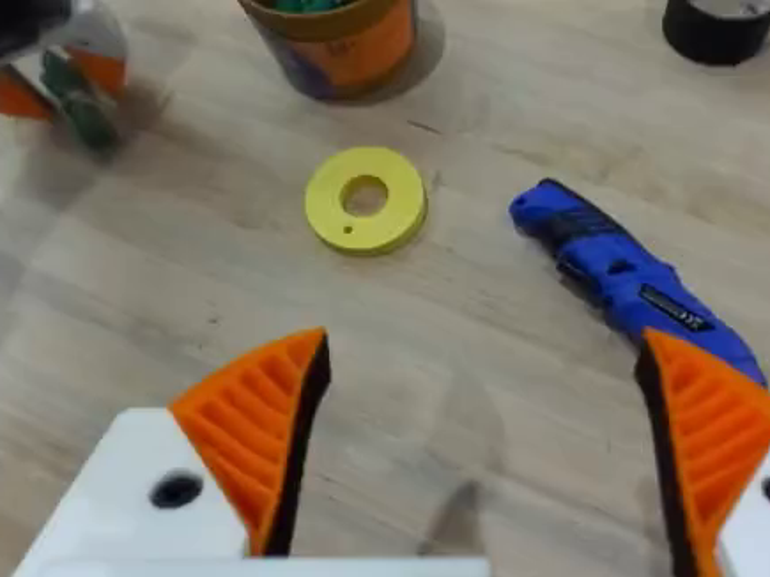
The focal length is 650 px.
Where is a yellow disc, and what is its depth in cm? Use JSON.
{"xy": [360, 236], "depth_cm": 46.7}
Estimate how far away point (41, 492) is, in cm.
42.7
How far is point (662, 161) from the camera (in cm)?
49.5
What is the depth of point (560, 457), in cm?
41.7
